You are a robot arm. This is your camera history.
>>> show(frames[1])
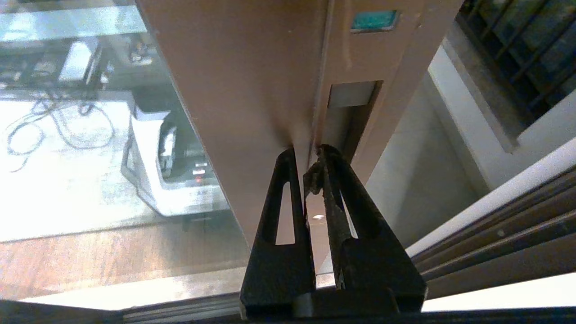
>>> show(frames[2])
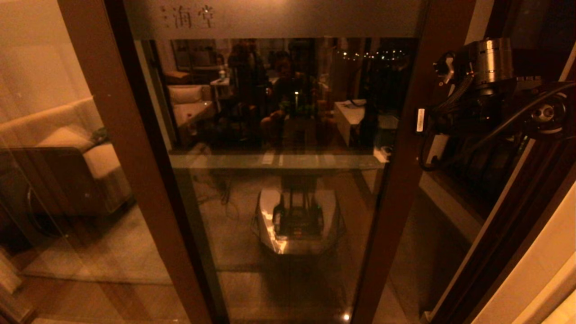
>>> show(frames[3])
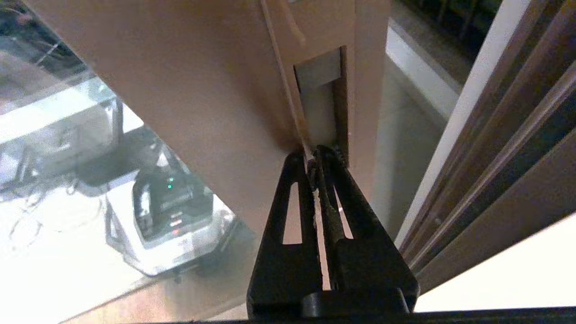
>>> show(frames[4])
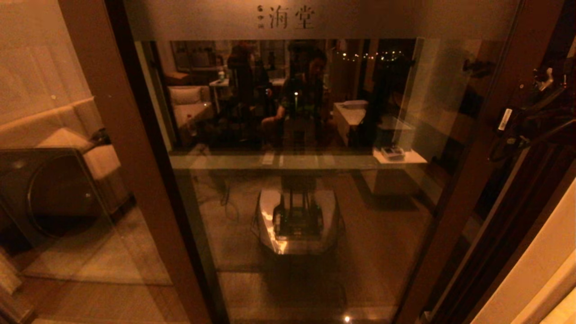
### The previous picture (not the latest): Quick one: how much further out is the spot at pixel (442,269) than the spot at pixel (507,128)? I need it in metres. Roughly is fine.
0.26

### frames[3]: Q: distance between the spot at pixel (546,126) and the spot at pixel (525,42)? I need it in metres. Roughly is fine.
0.07

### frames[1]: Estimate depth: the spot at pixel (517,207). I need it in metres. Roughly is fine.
0.46

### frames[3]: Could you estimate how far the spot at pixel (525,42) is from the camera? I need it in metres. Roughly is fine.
0.22

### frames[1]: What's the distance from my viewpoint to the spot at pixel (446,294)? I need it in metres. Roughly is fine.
0.69

